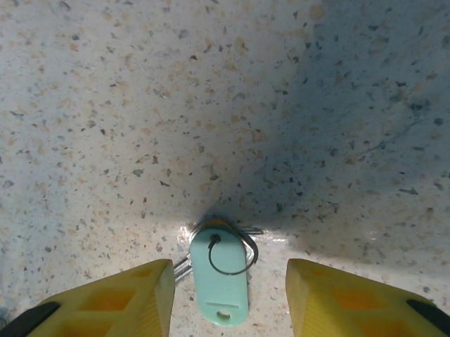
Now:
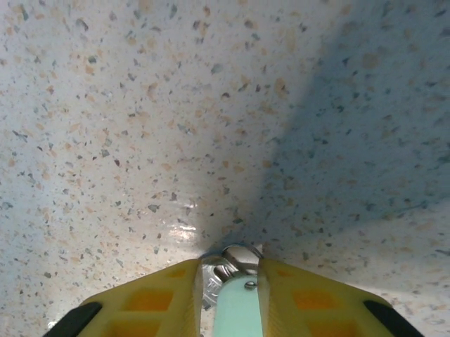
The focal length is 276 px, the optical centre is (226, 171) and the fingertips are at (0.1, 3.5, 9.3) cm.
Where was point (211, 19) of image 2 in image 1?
out of view
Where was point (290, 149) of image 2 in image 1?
[255, 102]
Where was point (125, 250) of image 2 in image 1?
[115, 217]
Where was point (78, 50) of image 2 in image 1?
[62, 29]
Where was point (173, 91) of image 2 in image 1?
[147, 59]
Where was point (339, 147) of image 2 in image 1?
[299, 96]
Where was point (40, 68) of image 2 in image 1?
[31, 49]
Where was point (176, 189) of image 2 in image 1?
[157, 152]
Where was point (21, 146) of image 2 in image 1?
[18, 125]
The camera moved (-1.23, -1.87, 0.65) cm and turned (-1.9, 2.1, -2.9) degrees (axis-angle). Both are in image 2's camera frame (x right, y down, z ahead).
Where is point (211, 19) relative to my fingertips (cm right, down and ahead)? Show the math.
In image 1: out of view, so can't triangulate
Depth ~ 7.8 cm
Right of the camera = (x - centre x) * depth / focal length = (211 - 226) * 7.8 / 276 = -0.4 cm
Down from the camera = (y - centre y) * depth / focal length = (19 - 171) * 7.8 / 276 = -4.3 cm
From the fingertips = (right, down, depth) - fingertips = (-0.4, -4.3, 7.8) - (0.1, 3.5, 9.3) = (-0.5, -7.8, -1.5) cm
Between the fingers? no
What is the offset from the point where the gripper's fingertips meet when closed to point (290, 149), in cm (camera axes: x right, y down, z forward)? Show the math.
In image 1: (255, 102)
Lens distortion: small
Corrected for the turn = (255, 102) rotated by (1.9, -2.1, 2.9) degrees = (249, 94)
Parallax in y = 94 - 149 = -55 px
Pixels from centre = 94 - 171 = -77 px
Depth = (focal length * move down - pixels from centre * move ahead) / parallax = (276 * (-1.87) - (-77) * 0.65) / (-55) = (-516.12 - (-50.05)) / (-55) = -466.07 / (-55) = 8.5 cm
Right of the camera = (x - centre x) * depth / focal length = (290 - 226) * 8.5 / 276 = 2.0 cm
Down from the camera = (y - centre y) * depth / focal length = (149 - 171) * 8.5 / 276 = -0.7 cm
From the fingertips = (right, down, depth) - fingertips = (2.0, -0.7, 8.5) - (0.1, 3.5, 9.3) = (1.9, -4.2, -0.8) cm
Between the fingers? no
